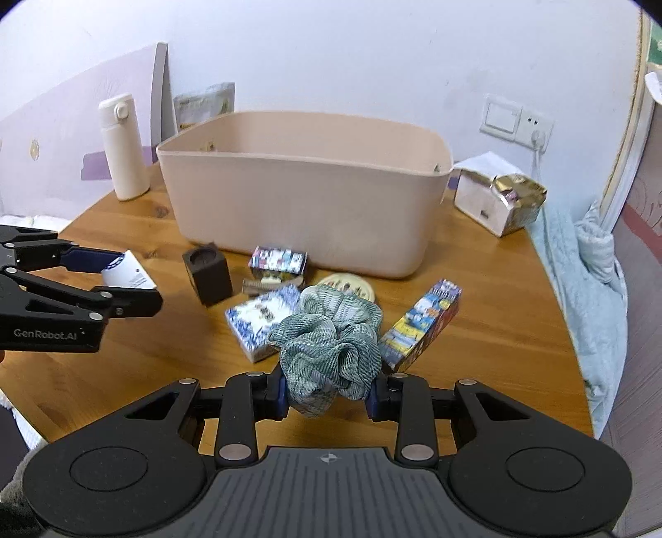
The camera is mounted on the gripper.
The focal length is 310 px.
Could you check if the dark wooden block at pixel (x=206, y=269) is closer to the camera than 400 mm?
Yes.
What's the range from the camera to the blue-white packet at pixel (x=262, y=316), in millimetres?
Somewhere near 234 mm.
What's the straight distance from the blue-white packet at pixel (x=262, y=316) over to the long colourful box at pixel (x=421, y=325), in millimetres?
Straight line: 124 mm.
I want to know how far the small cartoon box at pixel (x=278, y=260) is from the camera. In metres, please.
Looks like 0.282 m.
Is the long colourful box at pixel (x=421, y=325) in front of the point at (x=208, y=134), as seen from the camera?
Yes.
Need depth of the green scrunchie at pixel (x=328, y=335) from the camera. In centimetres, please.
I'd say 12.3 cm.
